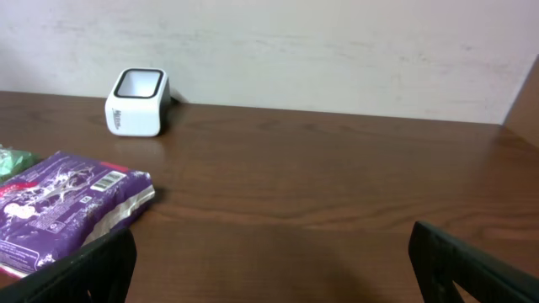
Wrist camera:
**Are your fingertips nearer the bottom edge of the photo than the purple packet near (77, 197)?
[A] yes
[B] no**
[A]

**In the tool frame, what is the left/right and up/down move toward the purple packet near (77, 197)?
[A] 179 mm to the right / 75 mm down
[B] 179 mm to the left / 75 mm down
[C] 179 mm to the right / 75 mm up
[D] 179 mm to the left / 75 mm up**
[B]

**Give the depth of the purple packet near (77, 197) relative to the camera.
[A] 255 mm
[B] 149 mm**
[A]

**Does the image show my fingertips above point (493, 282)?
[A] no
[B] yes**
[B]

